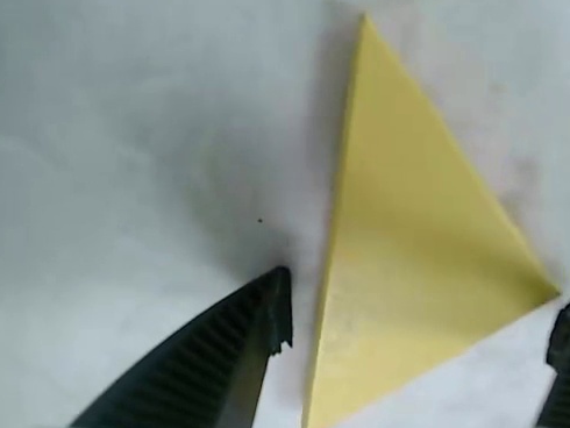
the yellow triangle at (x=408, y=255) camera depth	11.6 cm
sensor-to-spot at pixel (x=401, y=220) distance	11.2 cm
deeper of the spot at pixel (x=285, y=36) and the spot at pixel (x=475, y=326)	the spot at pixel (x=475, y=326)
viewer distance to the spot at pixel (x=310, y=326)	12.8 cm
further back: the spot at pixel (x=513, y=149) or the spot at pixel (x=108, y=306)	the spot at pixel (x=108, y=306)
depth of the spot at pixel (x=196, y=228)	11.8 cm
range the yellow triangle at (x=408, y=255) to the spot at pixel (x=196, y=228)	4.8 cm
